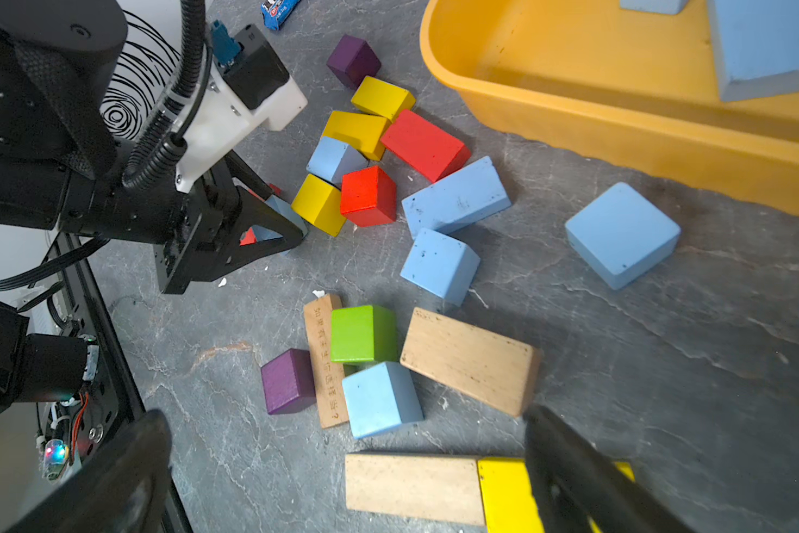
Please work out how wide the green block is. Use centimeters. Use a full sentence.

In reality, the green block is 4.0 centimetres wide.

Planning a pinch grasp: is the blue cube @ (383, 405) narrower than the 1.9 centimetres finger gap? Return a boolean.

false

Give me the depth of the blue cube @ (383, 405). Use centimeters. Use a full sentence.

The depth at the blue cube @ (383, 405) is 19.0 centimetres.

